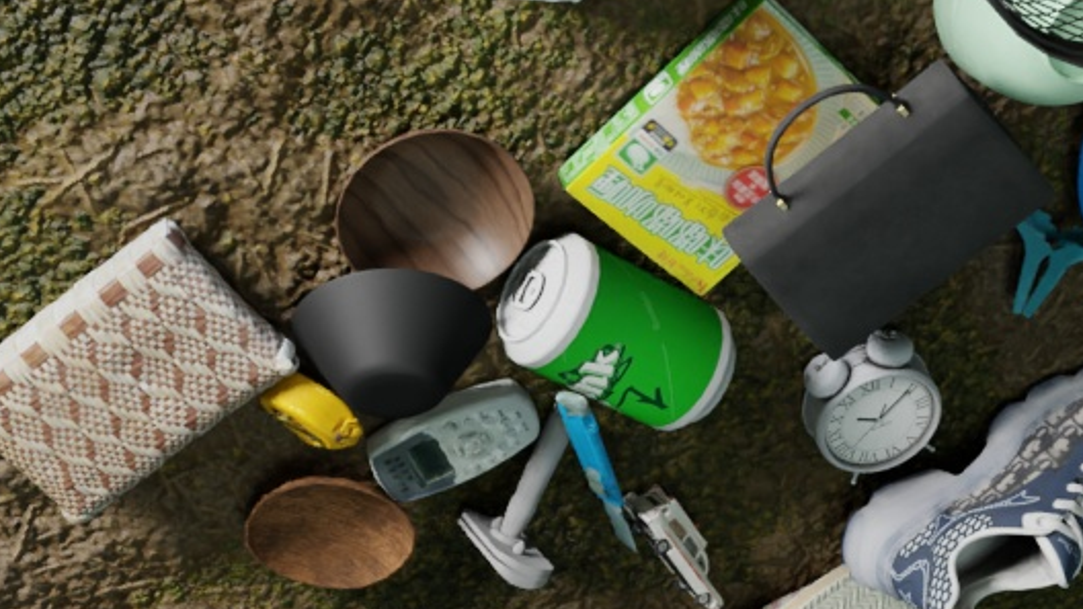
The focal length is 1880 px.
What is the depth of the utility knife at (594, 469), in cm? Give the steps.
Edge pixels: (566, 390), (633, 552)
Actual span across the view ≈ 11.8 cm
Span in the image = √((633 − 566)² + (552 − 390)²) = 175 px
Distance from the camera = focal length × actual span / span in the image = 1880 × 11.8 / 175 = 126.8 cm
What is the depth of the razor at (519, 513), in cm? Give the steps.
Edge pixels: (564, 427), (467, 539)
Actual span across the view ≈ 9.9 cm
Span in the image = √((564 − 467)² + (539 − 427)²) = 148 px
Distance from the camera = focal length × actual span / span in the image = 1880 × 9.9 / 148 = 125.8 cm
